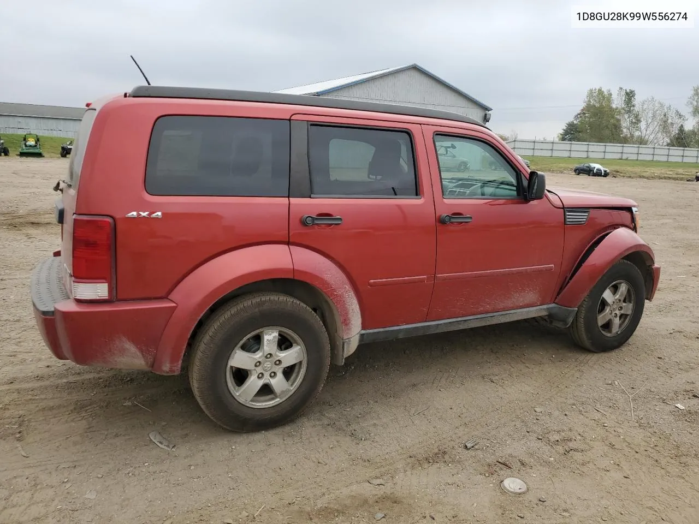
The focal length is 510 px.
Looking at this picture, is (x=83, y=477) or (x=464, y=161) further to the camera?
(x=464, y=161)

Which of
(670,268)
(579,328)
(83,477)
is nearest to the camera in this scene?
(83,477)

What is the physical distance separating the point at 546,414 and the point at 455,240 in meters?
1.36

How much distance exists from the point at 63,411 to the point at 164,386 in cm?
65

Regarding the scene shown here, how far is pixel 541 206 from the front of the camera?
13.3ft

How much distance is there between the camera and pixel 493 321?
409 centimetres

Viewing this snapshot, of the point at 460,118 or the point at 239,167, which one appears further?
the point at 460,118

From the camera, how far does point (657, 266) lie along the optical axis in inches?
191

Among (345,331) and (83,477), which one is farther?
(345,331)

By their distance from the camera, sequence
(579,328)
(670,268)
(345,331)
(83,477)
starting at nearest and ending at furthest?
(83,477) → (345,331) → (579,328) → (670,268)

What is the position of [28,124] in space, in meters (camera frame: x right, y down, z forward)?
(-33.48, -14.39, 53.72)

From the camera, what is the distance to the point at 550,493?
8.99 ft

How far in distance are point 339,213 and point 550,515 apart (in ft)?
6.61

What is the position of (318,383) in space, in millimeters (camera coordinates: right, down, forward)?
(-199, 782, 3312)

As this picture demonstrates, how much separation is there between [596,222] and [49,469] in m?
4.33

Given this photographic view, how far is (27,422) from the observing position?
322cm

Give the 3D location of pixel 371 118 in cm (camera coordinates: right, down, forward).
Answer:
(15, -97, 348)

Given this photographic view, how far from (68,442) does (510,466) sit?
102 inches

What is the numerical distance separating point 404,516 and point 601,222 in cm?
312

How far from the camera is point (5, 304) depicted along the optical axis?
5.27 meters

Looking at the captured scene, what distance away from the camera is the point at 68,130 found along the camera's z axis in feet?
185

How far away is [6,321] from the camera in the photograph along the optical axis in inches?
190

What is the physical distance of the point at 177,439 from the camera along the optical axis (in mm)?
3139
